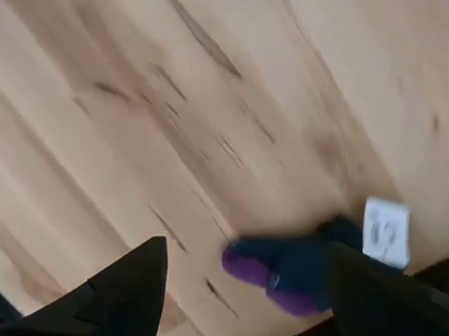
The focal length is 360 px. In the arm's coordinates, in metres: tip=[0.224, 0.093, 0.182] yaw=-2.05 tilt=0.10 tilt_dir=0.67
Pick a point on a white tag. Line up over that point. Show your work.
White tag: pixel (386, 217)
Going straight down, the gripper lands at: (248, 144)
Error right in the picture ≈ 0.110 m
Error up in the picture ≈ -0.052 m
Picture right, in the arm's axes = (cos(yaw), sin(yaw)) = (cos(-2.05), sin(-2.05)) = (-0.461, -0.887)
Picture up, in the arm's axes = (-sin(yaw), cos(yaw)) = (0.887, -0.461)
Move = error right × picture right + error up × picture up = 0.110 × (-0.461, -0.887) + (-0.052) × (0.887, -0.461) = (-0.097, -0.074) m
Target = tip + move = (0.224, 0.093) + (-0.097, -0.074) = (0.127, 0.019) m
Length of the move = √((-0.097)² + (-0.074)²) = 0.122 m
Lined up already (within 0.02 m)? 0.122 ≥ 0.02, so no
